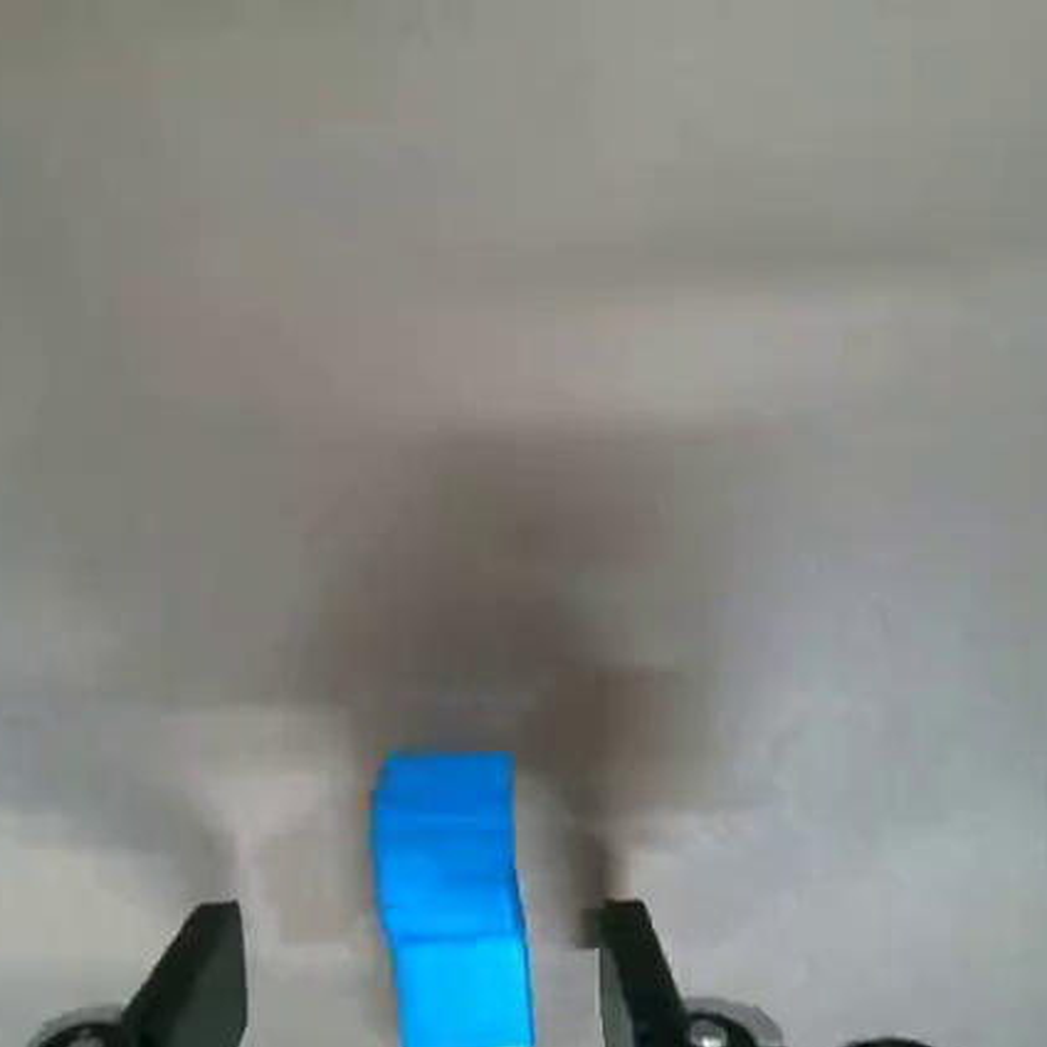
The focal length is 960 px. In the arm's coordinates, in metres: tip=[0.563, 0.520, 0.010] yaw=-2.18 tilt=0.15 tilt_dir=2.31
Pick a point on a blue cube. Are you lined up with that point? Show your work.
Blue cube: at (450, 905)
Going straight down, the gripper lands at: (427, 931)
Error right in the picture ≈ 0.006 m
Error up in the picture ≈ 0.020 m
Picture right, in the arm's axes = (cos(yaw), sin(yaw)) = (cos(-2.18), sin(-2.18)) = (-0.572, -0.820)
Picture up, in the arm's axes = (-sin(yaw), cos(yaw)) = (0.820, -0.572)
Move = error right × picture right + error up × picture up = 0.006 × (-0.572, -0.820) + 0.020 × (0.820, -0.572) = (0.013, -0.016) m
Goal = tip + move = (0.563, 0.520) + (0.013, -0.016) = (0.576, 0.504) m
Length of the move = √(0.013² + (-0.016)²) = 0.021 m
Lined up (within 0.02 m)? 0.021 ≥ 0.02, so no
